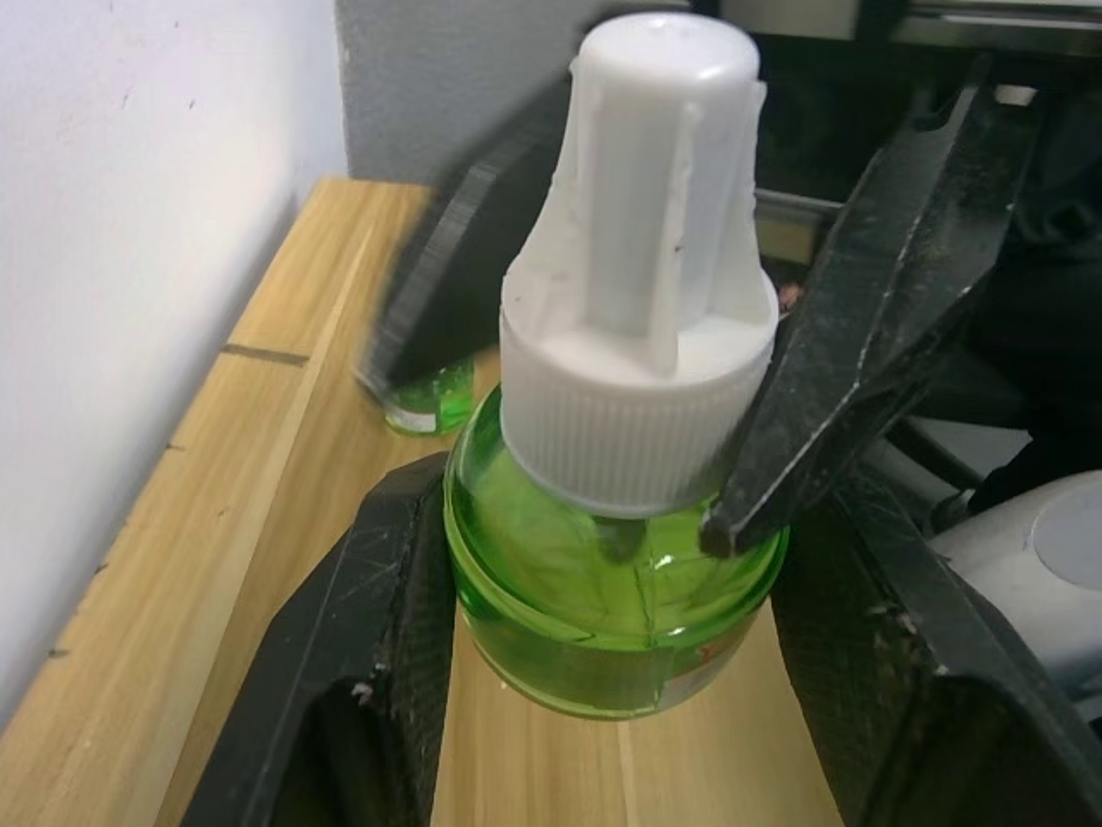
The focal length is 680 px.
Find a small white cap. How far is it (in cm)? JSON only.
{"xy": [641, 300], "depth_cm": 5.4}
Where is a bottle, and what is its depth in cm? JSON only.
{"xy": [588, 466], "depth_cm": 6.0}
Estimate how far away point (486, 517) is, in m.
0.072
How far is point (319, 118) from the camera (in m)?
0.543
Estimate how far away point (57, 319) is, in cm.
24.2
